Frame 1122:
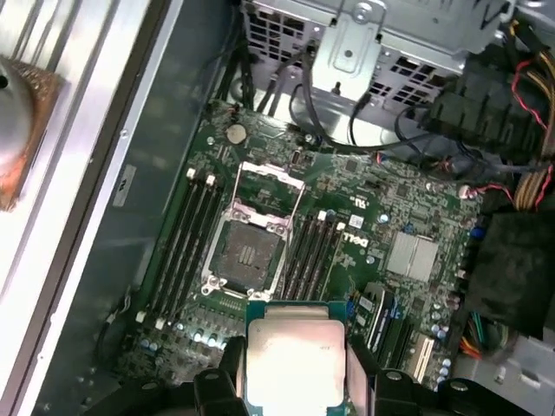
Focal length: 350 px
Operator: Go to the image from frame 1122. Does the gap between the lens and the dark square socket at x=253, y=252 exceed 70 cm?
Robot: nope
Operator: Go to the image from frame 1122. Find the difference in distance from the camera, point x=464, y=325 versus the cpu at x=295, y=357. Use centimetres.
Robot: 17.8 cm
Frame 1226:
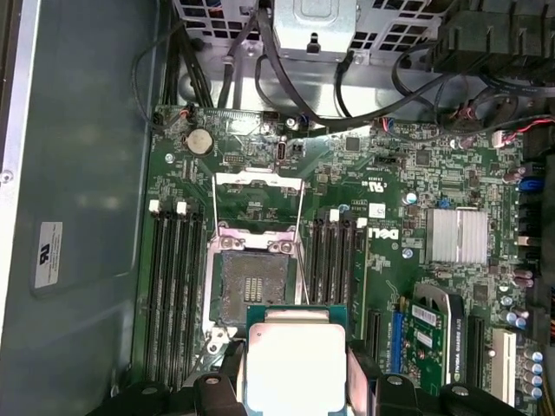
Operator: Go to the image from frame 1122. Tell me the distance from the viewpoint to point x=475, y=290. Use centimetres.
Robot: 31.5 cm
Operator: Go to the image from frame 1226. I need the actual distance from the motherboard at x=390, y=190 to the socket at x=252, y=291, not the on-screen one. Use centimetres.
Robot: 13.7 cm
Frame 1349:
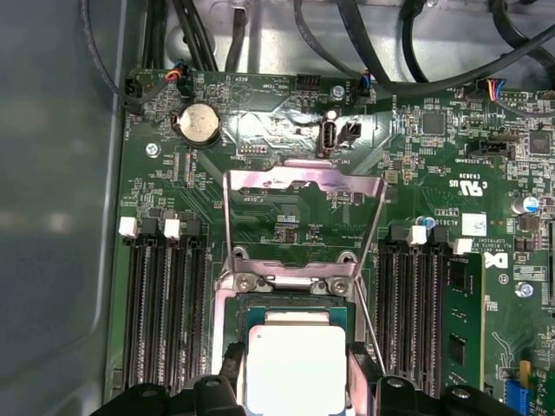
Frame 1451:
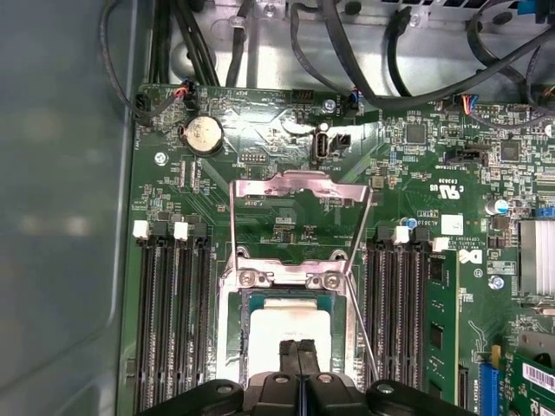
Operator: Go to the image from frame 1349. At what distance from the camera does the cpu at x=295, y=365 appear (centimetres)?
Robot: 14.3 cm
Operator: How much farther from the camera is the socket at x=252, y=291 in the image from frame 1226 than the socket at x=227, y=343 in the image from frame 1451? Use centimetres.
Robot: 8.1 cm
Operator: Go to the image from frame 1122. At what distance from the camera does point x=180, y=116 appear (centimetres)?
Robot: 29.5 cm
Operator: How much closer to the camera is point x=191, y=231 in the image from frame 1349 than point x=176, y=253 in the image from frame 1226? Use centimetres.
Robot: 10.9 cm
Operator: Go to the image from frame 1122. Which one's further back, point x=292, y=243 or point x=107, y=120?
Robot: point x=292, y=243
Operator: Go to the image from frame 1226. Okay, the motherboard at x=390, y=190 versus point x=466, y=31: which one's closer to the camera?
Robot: point x=466, y=31
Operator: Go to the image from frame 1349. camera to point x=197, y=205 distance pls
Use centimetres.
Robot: 17.6 cm
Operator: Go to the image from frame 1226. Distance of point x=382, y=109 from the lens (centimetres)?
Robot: 27.0 cm
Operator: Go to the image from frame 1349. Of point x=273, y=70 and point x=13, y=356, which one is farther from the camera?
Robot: point x=273, y=70
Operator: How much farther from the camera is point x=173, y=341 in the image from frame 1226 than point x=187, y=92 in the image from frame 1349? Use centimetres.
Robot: 8.9 cm
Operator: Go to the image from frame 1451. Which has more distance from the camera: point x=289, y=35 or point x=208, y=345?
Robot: point x=289, y=35
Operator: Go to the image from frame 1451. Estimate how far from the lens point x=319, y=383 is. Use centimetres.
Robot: 10.6 cm
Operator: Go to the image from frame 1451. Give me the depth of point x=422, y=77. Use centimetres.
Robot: 21.8 cm
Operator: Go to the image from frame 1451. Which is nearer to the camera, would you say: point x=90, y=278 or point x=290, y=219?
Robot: point x=90, y=278
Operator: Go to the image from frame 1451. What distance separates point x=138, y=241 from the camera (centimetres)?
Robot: 17.7 cm
